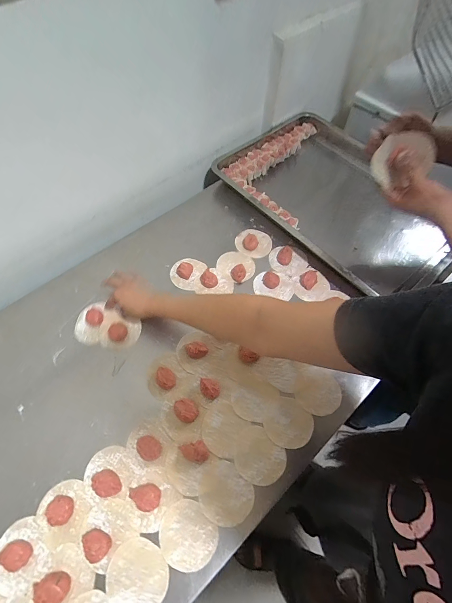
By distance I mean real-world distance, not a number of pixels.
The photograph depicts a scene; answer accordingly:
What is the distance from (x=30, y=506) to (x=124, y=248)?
489 millimetres

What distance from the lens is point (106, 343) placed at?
22.28 inches

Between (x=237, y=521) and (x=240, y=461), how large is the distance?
79 millimetres

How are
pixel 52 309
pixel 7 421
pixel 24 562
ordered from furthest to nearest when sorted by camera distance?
pixel 52 309 > pixel 7 421 > pixel 24 562

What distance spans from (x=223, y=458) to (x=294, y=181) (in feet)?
2.742

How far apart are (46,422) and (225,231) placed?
0.530 m

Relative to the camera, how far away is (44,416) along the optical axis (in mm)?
507

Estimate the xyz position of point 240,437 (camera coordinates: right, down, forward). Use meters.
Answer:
(0.024, 0.227, 0.489)

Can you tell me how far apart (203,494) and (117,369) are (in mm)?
257

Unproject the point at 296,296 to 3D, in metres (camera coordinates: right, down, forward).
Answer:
(0.150, -0.012, 0.619)

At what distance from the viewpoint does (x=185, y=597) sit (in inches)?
15.50

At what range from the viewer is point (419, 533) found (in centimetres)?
19.0

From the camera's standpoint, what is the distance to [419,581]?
0.182m

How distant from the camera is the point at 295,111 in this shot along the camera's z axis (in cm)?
118.6

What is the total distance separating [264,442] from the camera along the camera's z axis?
484 mm

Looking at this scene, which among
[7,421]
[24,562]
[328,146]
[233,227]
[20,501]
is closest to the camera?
[24,562]

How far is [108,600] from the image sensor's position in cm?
38.9

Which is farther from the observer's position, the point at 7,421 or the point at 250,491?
the point at 7,421

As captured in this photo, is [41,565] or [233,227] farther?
[233,227]

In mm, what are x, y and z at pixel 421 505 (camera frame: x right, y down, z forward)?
(132, 137, 196)

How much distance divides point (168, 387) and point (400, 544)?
0.387 meters

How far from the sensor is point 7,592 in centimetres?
39.2

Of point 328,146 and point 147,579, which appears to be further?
point 328,146
